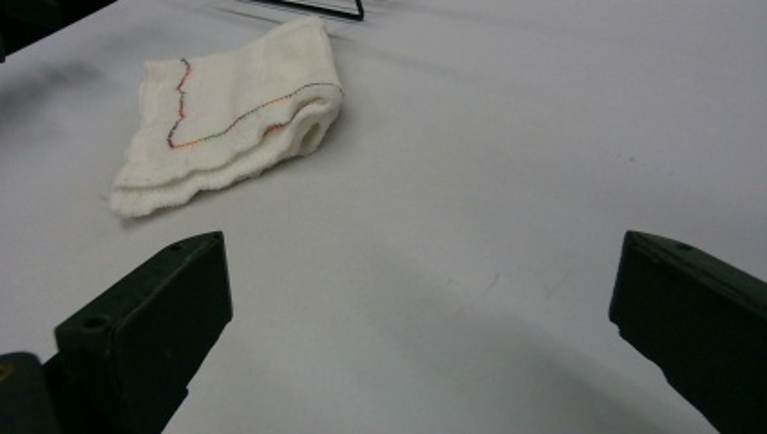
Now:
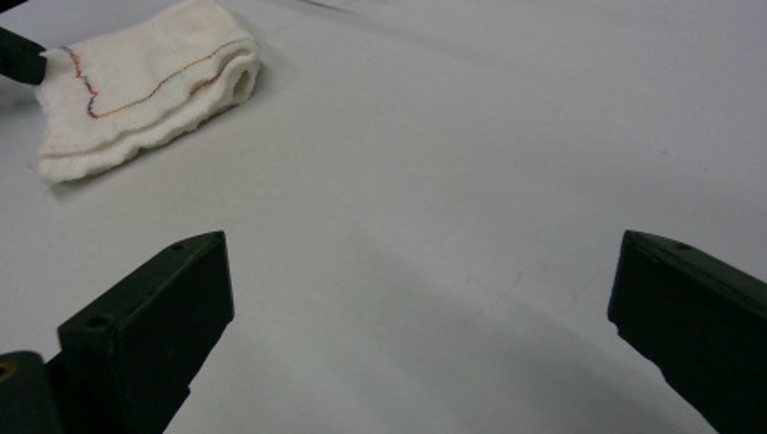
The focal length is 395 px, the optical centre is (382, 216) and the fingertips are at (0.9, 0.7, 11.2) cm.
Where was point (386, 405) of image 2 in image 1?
[372, 401]
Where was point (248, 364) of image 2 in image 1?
[247, 365]
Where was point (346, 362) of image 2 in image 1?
[336, 361]
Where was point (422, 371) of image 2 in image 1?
[405, 368]
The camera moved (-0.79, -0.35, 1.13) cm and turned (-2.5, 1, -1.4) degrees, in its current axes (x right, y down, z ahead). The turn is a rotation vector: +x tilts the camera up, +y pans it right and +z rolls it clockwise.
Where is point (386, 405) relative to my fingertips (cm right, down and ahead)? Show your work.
Match in image 1: (372, 401)
Lens distortion: small
Without the rotation = (372, 401) rotated by (2.5, -1, 1.4) degrees = (361, 380)
Parallax in x = 361 - 386 = -25 px
Pixels from centre = 361 - 382 = -21 px
Depth = (focal length * move right - pixels from centre * move ahead) / parallax = (395 * (-0.79) - (-21) * 1.13) / (-25) = (-312.05 - (-23.73)) / (-25) = -288.32 / (-25) = 11.5 cm
Right of the camera = (x - centre x) * depth / focal length = (386 - 382) * 11.5 / 395 = 0.1 cm
Down from the camera = (y - centre y) * depth / focal length = (405 - 216) * 11.5 / 395 = 5.5 cm
From the fingertips = (right, down, depth) - fingertips = (0.1, 5.5, 11.5) - (0.9, 0.7, 11.2) = (-0.8, 4.8, 0.3) cm
Between the fingers? no
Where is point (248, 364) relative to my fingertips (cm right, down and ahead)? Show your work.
Match in image 1: (247, 365)
Lens distortion: small
Without the rotation = (247, 365) rotated by (2.5, -1, 1.4) degrees = (238, 343)
Parallax in y = 343 - 364 = -21 px
Pixels from centre = 343 - 216 = 127 px
Depth = (focal length * move down - pixels from centre * move ahead) / parallax = (395 * (-0.35) - 127 * 1.13) / (-21) = (-138.25 - 143.51) / (-21) = -281.76 / (-21) = 13.4 cm
Right of the camera = (x - centre x) * depth / focal length = (248 - 382) * 13.4 / 395 = -4.5 cm
Down from the camera = (y - centre y) * depth / focal length = (364 - 216) * 13.4 / 395 = 5.0 cm
From the fingertips = (right, down, depth) - fingertips = (-4.5, 5.0, 13.4) - (0.9, 0.7, 11.2) = (-5.4, 4.3, 2.2) cm
Between the fingers? no
